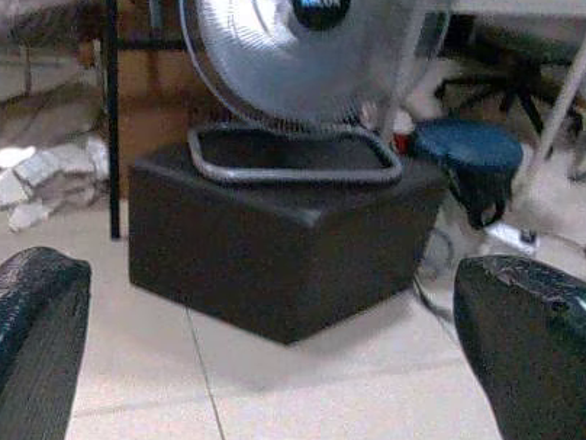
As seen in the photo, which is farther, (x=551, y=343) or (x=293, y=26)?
(x=293, y=26)

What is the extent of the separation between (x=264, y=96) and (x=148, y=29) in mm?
318

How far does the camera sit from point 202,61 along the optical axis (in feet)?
3.145

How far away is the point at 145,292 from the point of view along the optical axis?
1.156 m

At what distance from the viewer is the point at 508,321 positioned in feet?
0.284

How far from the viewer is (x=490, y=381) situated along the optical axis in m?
0.099

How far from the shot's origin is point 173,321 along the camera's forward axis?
1100 mm

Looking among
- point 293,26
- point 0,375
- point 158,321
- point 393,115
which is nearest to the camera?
point 0,375

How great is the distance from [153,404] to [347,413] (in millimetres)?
326

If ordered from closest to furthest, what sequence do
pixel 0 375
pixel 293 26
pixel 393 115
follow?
pixel 0 375 < pixel 293 26 < pixel 393 115

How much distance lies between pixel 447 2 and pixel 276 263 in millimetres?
506

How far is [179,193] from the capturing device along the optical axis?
100.4 cm

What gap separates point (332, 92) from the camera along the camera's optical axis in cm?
99.7

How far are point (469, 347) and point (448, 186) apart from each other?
1.174 m

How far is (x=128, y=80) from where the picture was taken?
1241 millimetres

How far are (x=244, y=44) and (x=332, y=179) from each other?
27.0 centimetres

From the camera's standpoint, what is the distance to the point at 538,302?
79 millimetres

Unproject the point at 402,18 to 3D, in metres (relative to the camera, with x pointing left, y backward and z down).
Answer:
(-0.172, -0.970, -0.322)

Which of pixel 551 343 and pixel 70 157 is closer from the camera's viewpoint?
pixel 551 343

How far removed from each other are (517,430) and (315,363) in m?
1.011

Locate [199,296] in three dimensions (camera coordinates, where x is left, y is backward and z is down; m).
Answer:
(0.180, -1.111, 0.148)

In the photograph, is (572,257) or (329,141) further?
(572,257)

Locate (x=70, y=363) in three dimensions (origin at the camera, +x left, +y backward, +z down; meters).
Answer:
(0.035, -0.088, 0.023)
